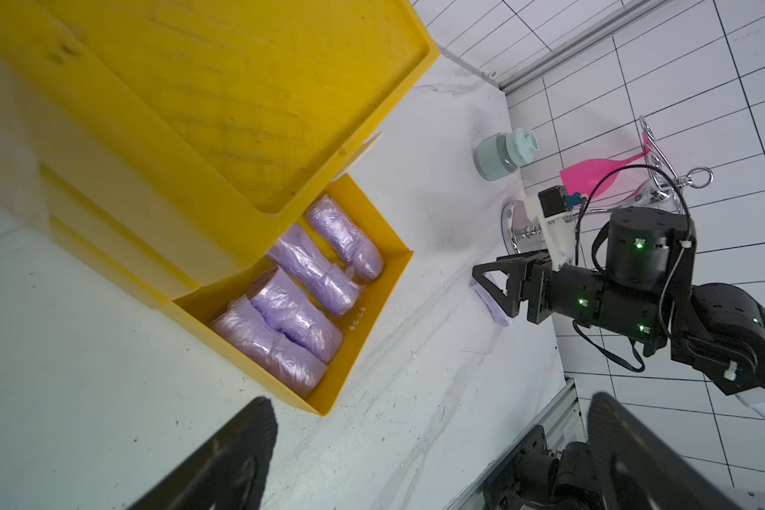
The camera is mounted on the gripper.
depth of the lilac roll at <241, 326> 10.4 in.
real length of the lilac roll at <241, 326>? 4.0 in.
